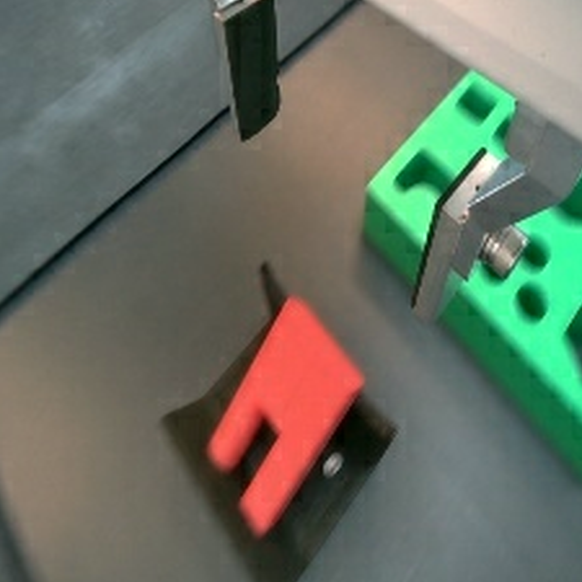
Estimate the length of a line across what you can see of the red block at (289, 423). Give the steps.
True size ≈ 6.3 cm
Opposite edges: (239, 394), (324, 444)
Size in the image = √((324 - 239)² + (444 - 394)²) = 99 px
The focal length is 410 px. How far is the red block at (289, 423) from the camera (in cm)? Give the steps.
Depth = focal length × true size / size in the image = 410 × 6.3 / 99 = 26.1 cm
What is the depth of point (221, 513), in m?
0.258
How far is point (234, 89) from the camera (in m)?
0.149
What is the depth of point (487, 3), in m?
0.066
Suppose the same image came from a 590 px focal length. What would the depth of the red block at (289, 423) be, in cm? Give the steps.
Depth = focal length × true size / size in the image = 590 × 6.3 / 99 = 37.5 cm
